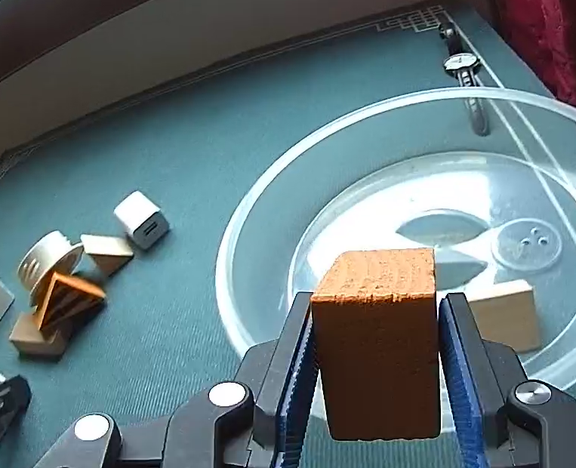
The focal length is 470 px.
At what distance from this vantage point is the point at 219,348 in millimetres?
253

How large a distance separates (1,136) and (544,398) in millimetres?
846

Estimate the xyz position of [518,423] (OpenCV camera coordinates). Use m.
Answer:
(0.039, 0.035, 0.071)

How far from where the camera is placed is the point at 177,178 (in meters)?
0.407

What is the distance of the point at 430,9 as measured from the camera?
1.613 feet

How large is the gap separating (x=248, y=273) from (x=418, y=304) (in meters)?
0.157

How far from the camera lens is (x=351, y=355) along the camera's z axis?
109mm

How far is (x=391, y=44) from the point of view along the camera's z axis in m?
0.451

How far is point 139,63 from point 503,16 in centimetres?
47.4

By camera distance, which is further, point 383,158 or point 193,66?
point 193,66

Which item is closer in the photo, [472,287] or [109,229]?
[472,287]

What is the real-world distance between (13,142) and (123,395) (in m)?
0.631

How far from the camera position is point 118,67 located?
60.2 centimetres

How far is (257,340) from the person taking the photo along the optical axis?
0.206m

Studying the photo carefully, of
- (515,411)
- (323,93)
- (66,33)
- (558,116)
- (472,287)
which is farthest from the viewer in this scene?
(66,33)

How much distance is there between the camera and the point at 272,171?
294mm

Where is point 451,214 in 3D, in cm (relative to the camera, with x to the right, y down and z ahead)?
(9.3, -1.0, 25.3)
